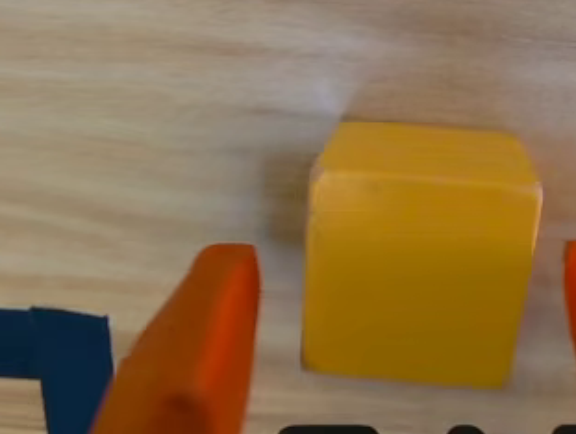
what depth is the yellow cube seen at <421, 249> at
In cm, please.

11.6 cm

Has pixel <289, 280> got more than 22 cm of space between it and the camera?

no

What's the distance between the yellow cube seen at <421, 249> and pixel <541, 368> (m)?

0.072 m

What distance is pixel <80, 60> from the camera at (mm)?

164 mm

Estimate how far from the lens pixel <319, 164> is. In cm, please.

12.2 cm

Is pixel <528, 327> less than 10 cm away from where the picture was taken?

no

